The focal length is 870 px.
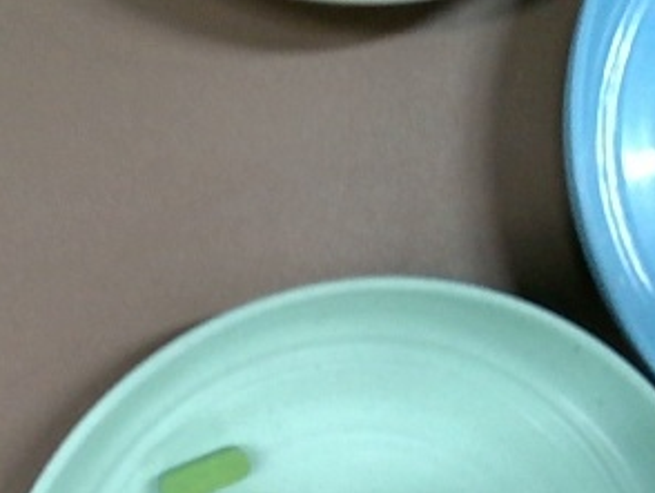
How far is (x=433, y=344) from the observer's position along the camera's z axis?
0.721 feet

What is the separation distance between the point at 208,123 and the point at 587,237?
0.098 m

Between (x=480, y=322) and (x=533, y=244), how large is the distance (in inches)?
1.67

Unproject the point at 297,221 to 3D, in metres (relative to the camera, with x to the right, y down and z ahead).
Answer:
(-0.008, -0.006, 0.231)

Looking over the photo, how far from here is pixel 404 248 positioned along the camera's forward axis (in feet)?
0.781

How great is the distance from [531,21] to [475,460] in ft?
0.390

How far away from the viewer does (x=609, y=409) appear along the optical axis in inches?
8.71

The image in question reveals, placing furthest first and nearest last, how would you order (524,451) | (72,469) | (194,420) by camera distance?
(524,451), (194,420), (72,469)

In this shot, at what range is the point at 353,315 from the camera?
212 mm

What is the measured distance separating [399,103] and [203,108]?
0.172 ft

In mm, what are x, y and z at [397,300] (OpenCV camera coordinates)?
(16, 13, 211)

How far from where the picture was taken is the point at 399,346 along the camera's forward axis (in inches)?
8.63

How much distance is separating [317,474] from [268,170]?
0.260ft

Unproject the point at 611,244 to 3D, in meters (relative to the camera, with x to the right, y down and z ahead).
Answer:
(0.072, 0.000, 0.238)

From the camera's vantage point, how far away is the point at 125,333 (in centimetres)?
21.5

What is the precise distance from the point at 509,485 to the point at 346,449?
0.045m

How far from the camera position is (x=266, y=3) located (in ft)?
0.767

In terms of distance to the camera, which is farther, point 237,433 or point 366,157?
point 366,157

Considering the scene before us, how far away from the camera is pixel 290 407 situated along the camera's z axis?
217mm

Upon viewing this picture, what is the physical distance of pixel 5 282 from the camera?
0.208 m

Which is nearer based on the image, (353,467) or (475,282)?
(353,467)

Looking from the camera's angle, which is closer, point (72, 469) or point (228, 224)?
point (72, 469)

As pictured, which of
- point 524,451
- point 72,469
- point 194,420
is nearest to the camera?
point 72,469
